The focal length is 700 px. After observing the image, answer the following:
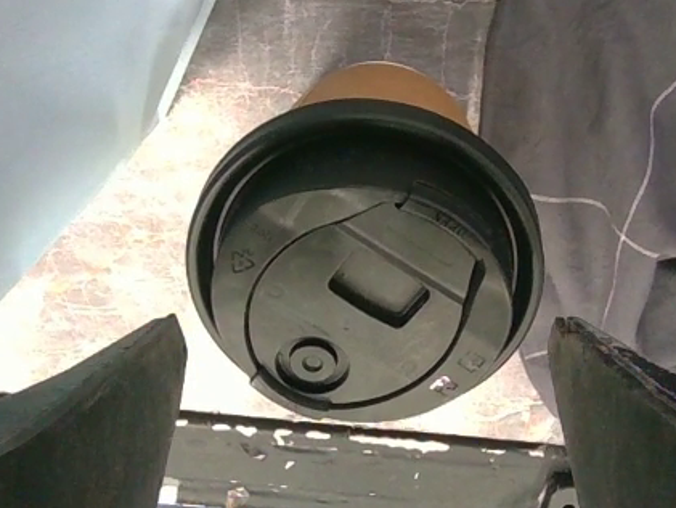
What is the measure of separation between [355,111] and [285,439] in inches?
8.62

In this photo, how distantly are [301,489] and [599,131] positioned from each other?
22.7cm

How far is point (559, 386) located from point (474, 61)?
0.435ft

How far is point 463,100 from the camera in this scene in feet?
0.79

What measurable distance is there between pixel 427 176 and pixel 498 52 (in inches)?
3.80

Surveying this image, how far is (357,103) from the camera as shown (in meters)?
0.15

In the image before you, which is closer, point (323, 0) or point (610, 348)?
point (610, 348)

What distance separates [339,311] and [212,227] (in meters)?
0.04

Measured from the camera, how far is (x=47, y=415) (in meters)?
0.09

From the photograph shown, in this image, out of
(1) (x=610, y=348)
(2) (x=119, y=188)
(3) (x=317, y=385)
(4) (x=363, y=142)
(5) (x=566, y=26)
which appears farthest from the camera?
(2) (x=119, y=188)

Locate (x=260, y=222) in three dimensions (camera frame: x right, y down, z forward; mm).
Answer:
(-17, -7, 153)

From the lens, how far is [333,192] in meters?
0.15

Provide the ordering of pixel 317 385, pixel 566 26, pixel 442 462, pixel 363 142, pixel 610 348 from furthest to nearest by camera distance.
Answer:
pixel 442 462 → pixel 566 26 → pixel 317 385 → pixel 363 142 → pixel 610 348

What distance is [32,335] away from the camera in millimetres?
313

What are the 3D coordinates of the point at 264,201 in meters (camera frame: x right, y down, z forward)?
(-0.016, -0.011, 0.151)

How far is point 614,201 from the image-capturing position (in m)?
0.23

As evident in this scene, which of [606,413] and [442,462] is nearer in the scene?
[606,413]

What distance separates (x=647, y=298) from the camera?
0.825 ft

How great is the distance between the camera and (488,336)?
0.545 feet

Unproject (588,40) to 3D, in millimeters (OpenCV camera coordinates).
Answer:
(81, -69, 219)

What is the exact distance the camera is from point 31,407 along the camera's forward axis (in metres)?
0.10

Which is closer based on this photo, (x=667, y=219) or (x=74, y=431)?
(x=74, y=431)

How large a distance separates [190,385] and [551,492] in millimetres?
180
